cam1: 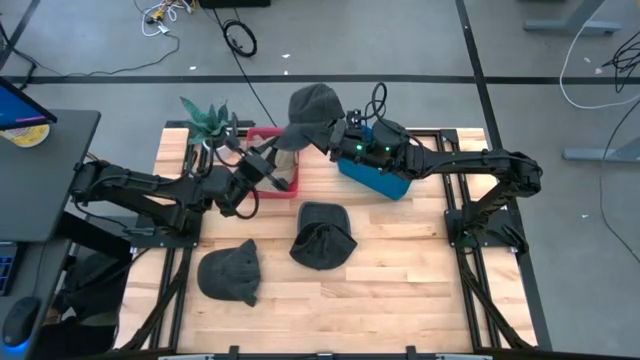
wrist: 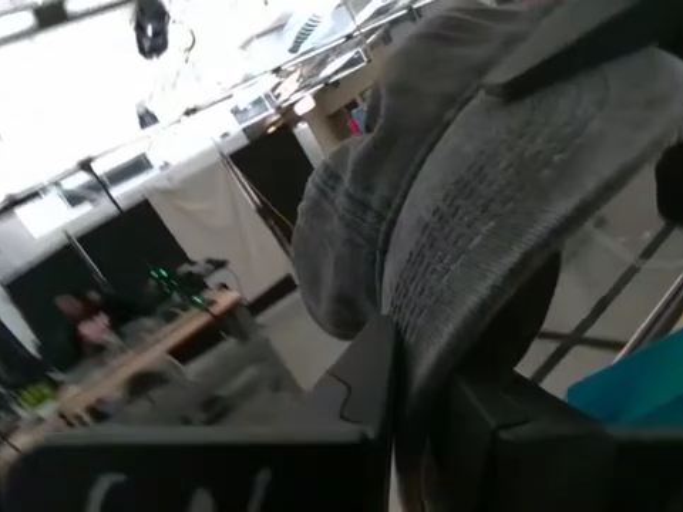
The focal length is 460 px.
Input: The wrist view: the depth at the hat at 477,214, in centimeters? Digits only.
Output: 9
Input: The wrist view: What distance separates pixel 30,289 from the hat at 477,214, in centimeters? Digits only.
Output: 360
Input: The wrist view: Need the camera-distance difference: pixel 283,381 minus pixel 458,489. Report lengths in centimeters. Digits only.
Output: 272
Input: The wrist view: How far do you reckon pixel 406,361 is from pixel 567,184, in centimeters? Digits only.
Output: 4
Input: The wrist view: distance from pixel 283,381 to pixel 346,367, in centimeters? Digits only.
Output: 284
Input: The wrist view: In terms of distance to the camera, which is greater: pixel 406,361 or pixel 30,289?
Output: pixel 30,289
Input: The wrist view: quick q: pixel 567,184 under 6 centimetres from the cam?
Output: No
